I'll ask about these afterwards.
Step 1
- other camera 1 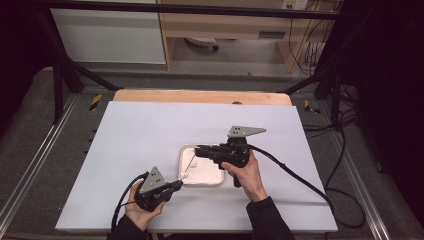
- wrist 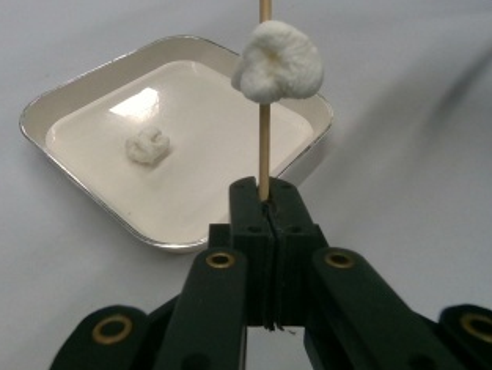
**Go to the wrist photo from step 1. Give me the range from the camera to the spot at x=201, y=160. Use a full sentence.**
Measured from the camera, the spot at x=201, y=160 is 20.4 centimetres away.

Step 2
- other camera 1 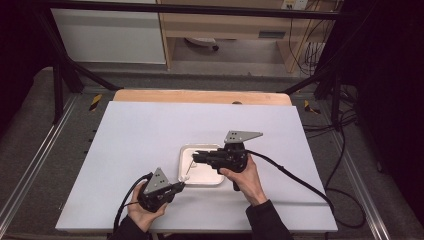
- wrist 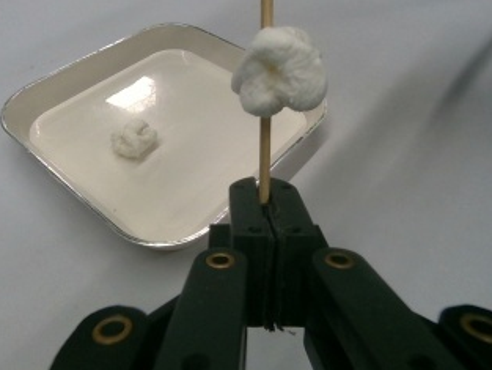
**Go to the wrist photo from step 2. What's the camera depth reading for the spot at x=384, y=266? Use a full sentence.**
The depth of the spot at x=384, y=266 is 16.5 centimetres.

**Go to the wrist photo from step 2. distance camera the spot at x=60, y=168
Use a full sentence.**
The photo places the spot at x=60, y=168 at a depth of 18.2 centimetres.

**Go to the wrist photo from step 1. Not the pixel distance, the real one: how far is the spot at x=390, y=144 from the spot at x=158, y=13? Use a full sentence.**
The estimated distance from the spot at x=158, y=13 to the spot at x=390, y=144 is 25.0 centimetres.

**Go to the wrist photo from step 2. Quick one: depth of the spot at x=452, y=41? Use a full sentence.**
From the lens, the spot at x=452, y=41 is about 30.4 centimetres away.

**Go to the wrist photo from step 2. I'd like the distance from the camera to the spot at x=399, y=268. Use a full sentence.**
The range from the camera to the spot at x=399, y=268 is 16.4 centimetres.

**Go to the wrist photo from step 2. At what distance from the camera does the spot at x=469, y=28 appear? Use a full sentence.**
The distance from the camera to the spot at x=469, y=28 is 32.0 centimetres.

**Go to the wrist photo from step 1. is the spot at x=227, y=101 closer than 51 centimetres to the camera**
yes

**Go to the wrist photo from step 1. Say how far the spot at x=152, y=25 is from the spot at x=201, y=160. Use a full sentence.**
Taking depth into account, the spot at x=152, y=25 and the spot at x=201, y=160 are 18.2 centimetres apart.

